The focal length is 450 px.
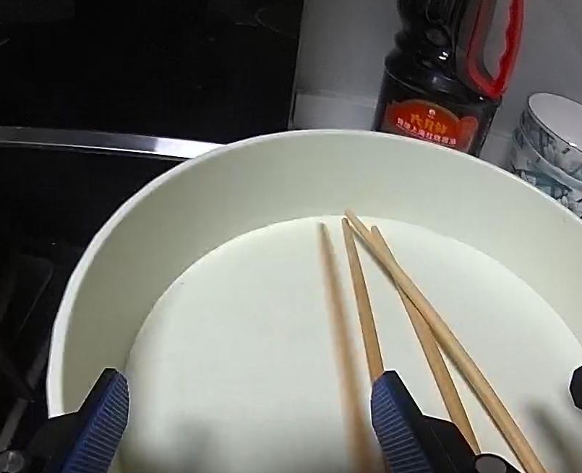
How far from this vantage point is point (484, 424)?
184 millimetres

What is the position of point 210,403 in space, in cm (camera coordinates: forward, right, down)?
(17.6, -3.4, 7.1)

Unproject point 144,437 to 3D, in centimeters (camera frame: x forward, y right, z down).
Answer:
(15.7, -5.8, 8.0)

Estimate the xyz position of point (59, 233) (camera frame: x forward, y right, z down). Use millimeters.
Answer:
(275, -158, -3)

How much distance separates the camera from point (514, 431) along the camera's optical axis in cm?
17.8

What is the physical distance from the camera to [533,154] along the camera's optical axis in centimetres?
33.9

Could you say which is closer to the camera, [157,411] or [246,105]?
[157,411]

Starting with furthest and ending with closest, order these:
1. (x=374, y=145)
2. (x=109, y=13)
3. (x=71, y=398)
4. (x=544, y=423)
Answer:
(x=109, y=13) > (x=374, y=145) > (x=544, y=423) > (x=71, y=398)

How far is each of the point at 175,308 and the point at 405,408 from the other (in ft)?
0.468

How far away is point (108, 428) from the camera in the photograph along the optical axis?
93 millimetres

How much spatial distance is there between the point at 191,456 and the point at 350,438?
0.067 meters

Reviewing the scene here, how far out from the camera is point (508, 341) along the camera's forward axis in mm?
228

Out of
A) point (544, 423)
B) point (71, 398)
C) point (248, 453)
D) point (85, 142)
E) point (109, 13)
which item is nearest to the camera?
point (71, 398)

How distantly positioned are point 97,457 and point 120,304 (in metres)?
0.100

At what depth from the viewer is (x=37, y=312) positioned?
0.213m

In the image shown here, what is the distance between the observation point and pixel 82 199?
308mm

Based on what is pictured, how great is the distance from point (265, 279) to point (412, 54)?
203mm

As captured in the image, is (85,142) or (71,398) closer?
(71,398)

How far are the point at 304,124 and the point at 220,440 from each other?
0.326m

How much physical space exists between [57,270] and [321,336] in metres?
0.163

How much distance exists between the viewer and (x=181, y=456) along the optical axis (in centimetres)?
15.5

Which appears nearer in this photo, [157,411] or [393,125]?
[157,411]

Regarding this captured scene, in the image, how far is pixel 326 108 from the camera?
1.376 feet
